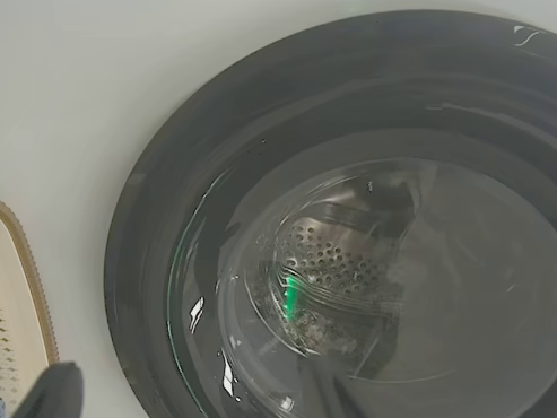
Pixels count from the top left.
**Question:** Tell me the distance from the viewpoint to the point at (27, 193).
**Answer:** 47.3 cm, roughly.

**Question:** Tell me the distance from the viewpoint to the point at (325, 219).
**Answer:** 49.7 cm, roughly.

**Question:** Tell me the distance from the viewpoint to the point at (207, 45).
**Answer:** 39.9 cm, roughly.

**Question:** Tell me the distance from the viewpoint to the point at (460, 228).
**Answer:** 47.4 cm, roughly.

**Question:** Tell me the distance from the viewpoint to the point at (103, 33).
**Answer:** 40.4 cm, roughly.

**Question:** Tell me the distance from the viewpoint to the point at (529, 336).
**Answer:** 48.3 cm, roughly.

